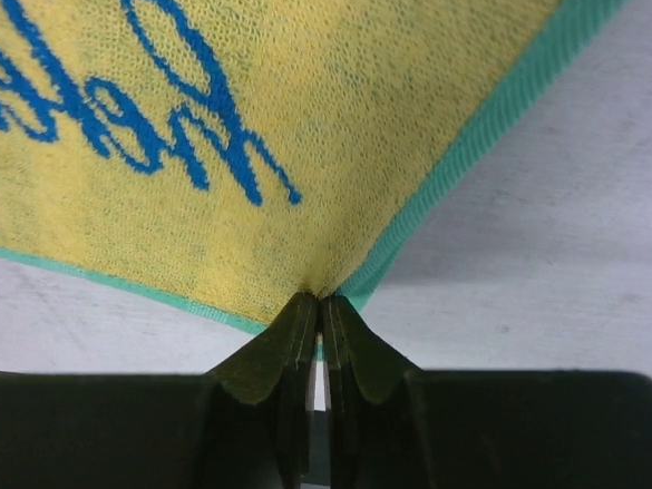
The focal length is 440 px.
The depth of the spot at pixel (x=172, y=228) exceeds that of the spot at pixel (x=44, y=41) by four centimetres.
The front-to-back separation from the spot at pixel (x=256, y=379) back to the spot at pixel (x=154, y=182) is five centimetres.
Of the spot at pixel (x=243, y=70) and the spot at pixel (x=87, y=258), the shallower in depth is the spot at pixel (x=243, y=70).
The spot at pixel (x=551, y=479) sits three centimetres from the camera.
